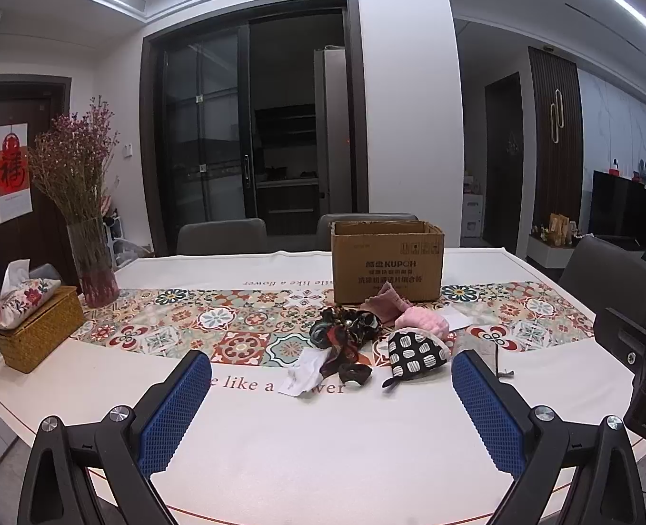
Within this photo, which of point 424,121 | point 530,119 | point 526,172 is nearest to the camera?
point 424,121

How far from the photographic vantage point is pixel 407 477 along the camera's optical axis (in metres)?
0.24

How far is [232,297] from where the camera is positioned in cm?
67.4

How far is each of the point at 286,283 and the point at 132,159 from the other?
180.3cm

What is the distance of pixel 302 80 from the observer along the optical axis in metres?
3.24

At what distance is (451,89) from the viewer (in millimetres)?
1383

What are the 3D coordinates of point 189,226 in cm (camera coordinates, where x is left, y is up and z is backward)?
(51.0, 14.1, -103.4)

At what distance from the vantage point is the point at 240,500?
0.22 meters

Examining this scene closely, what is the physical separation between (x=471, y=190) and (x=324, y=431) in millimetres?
4013

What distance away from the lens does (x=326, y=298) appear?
2.124 ft

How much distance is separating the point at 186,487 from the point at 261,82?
408.6 centimetres

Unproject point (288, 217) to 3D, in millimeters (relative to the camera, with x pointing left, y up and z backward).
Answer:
(441, 577, -3717)

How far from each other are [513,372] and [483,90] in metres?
4.01

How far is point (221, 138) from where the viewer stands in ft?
5.69

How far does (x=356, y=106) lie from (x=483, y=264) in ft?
3.89

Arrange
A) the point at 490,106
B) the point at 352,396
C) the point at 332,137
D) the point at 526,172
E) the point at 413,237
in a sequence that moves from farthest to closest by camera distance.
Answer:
1. the point at 490,106
2. the point at 526,172
3. the point at 332,137
4. the point at 413,237
5. the point at 352,396

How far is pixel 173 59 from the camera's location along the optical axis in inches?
60.87

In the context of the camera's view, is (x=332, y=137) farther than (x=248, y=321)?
Yes

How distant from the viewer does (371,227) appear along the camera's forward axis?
0.70 metres

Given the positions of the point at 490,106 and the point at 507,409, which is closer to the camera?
the point at 507,409

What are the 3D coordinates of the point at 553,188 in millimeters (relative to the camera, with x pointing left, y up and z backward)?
(-2226, 736, -2119)

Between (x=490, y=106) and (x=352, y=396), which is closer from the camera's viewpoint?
(x=352, y=396)

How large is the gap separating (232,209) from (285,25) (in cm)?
149.8
